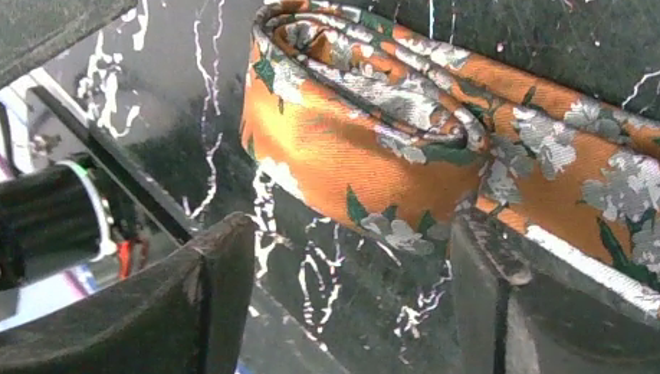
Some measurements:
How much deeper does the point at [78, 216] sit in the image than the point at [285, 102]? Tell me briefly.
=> Looks like 0.195 meters.
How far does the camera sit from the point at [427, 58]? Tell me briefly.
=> The depth is 0.181 meters.
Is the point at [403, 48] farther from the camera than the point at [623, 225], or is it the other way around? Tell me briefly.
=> Probably the point at [403, 48].
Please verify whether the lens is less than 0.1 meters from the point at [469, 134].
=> Nope.
